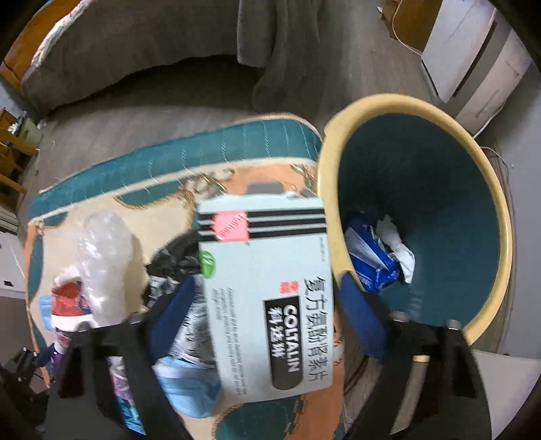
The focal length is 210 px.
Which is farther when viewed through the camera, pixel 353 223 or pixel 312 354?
pixel 353 223

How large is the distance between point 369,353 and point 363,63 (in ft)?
2.869

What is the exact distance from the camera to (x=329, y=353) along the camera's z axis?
105 mm

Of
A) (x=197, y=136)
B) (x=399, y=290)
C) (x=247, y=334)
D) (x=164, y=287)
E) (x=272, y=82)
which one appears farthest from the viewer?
(x=272, y=82)

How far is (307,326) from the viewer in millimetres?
105

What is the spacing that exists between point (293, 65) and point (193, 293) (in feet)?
1.797

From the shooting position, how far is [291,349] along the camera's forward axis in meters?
0.101

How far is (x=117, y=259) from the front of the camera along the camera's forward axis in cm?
13.7

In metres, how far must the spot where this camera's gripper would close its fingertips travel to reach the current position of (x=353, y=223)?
0.258

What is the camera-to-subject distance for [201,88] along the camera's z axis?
0.537 m

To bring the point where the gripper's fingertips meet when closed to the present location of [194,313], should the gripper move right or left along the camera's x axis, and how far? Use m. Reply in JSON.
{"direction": "left", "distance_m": 0.050}

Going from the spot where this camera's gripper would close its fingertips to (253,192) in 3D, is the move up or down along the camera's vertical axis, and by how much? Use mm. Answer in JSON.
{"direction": "up", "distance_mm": 52}

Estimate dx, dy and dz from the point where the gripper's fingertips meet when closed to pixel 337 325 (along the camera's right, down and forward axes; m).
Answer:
(0.052, 0.042, 0.009)

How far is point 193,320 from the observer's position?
0.121m

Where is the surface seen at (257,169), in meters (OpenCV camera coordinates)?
(-0.009, -0.043, 0.169)

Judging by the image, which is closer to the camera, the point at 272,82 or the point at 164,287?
the point at 164,287

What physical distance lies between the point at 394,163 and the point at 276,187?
21.1 centimetres

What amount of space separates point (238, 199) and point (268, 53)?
1.340ft

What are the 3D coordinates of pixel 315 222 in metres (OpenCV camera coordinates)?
(0.027, 0.000, 0.114)

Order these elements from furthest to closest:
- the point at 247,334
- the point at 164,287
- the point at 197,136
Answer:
1. the point at 197,136
2. the point at 164,287
3. the point at 247,334

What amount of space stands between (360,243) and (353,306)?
0.267 m

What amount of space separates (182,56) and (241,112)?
24.0cm

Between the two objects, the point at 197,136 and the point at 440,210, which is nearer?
the point at 197,136

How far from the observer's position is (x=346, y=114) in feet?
0.502

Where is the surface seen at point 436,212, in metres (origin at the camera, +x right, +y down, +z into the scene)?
(0.262, -0.014, 0.246)

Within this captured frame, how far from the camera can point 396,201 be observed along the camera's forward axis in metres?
0.316

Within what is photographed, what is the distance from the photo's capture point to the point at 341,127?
0.149 metres
